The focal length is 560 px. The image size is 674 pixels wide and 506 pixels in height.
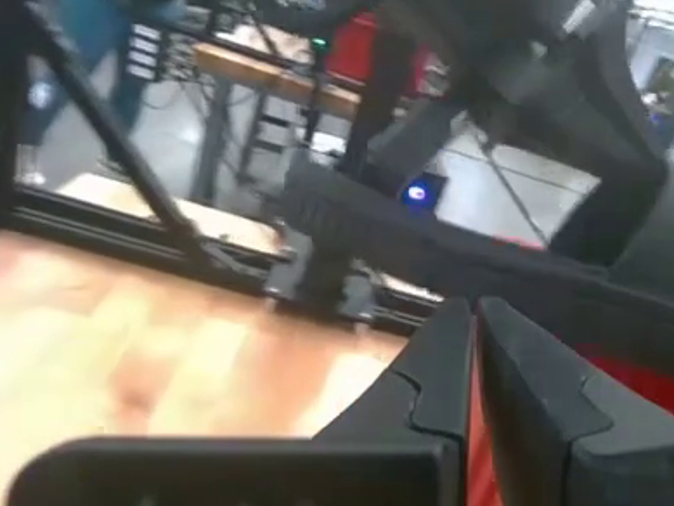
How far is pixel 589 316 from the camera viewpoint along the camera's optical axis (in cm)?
20.5

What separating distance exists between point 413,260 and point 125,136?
1.579 ft

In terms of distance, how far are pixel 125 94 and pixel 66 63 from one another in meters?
1.58

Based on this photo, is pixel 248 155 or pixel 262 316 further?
pixel 248 155

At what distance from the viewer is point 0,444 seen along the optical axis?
42.2cm

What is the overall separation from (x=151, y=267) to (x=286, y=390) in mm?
228

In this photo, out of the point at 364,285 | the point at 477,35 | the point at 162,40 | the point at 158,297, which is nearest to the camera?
the point at 477,35

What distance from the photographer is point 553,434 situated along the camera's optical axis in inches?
2.34

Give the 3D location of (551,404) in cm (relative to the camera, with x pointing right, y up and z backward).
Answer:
(2.5, -1.8, -6.4)

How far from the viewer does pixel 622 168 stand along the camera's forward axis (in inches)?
8.92

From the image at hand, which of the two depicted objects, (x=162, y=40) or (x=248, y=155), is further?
(x=248, y=155)

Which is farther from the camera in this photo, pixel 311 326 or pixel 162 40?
pixel 162 40

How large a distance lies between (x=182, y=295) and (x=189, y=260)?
0.150ft

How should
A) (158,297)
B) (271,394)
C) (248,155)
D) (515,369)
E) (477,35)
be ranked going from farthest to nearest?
1. (248,155)
2. (158,297)
3. (271,394)
4. (477,35)
5. (515,369)

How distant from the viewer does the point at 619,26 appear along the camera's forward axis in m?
0.22

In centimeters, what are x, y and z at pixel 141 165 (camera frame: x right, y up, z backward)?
(-20.2, 9.2, -61.5)

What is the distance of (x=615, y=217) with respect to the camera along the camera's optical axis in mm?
233

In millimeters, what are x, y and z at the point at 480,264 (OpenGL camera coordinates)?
(54, -4, -206)

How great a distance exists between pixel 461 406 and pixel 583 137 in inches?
7.57

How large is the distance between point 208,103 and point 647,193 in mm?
1887

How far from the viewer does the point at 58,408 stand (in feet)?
1.51

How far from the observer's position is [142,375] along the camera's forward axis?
51.2 cm

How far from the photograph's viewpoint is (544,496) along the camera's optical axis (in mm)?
63
